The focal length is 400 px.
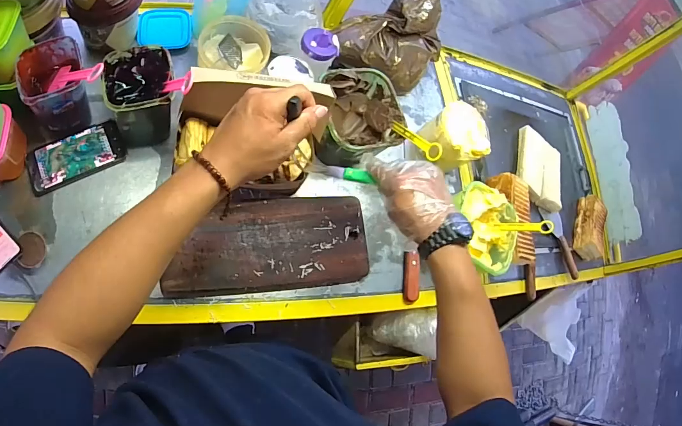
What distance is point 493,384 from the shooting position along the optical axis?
1.314 ft

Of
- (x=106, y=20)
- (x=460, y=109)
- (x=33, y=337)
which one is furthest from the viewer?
(x=460, y=109)

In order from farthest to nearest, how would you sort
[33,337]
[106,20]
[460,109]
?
[460,109]
[106,20]
[33,337]

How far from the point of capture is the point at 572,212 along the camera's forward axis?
1.008 meters

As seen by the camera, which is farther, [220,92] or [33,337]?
[220,92]

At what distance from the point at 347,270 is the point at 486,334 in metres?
0.274

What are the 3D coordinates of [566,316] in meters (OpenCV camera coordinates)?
(0.756, 0.316, 1.106)

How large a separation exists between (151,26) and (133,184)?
1.047 feet

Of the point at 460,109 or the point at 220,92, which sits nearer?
the point at 220,92

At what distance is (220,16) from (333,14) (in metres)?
0.232

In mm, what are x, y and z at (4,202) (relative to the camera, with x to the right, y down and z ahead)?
(-517, -22, 449)

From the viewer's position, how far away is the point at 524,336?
1.812m

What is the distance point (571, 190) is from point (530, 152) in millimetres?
239

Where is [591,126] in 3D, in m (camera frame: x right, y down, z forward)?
(0.840, -0.281, 1.081)

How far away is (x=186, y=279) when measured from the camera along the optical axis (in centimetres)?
54.1

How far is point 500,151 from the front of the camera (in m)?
0.918

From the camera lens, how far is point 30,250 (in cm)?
44.0

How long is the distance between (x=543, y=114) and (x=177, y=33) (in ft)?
3.285

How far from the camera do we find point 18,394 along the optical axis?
190mm

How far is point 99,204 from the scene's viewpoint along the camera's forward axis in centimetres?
52.1

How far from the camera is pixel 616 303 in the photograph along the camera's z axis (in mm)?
2553

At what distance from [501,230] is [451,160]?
160mm
